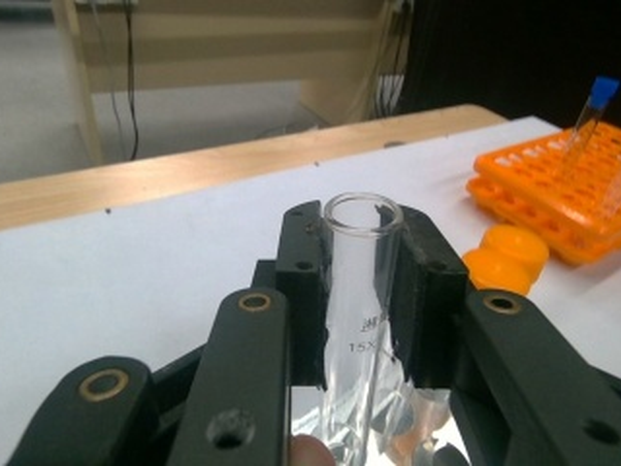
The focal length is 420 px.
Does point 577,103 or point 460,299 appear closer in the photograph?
point 460,299

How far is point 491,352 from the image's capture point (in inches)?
2.51

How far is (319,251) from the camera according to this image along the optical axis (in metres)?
0.089

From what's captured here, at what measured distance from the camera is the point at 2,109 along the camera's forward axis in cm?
193.6

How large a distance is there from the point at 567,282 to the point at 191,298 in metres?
0.286

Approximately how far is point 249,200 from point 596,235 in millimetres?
272

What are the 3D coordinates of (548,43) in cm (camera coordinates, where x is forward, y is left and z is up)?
(116.2, -65.9, 52.5)

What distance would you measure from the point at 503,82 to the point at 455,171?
1.042 metres

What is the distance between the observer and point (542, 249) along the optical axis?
137 mm

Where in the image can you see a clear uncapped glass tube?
[359, 292]

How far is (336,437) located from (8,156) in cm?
195.8

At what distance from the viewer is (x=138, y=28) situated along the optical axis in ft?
4.309

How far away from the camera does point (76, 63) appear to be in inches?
50.95

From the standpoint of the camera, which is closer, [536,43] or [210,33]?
[536,43]

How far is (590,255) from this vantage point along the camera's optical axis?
32.8cm

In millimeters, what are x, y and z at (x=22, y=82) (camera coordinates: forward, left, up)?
(2201, 1524, 796)

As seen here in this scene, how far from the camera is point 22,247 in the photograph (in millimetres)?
284
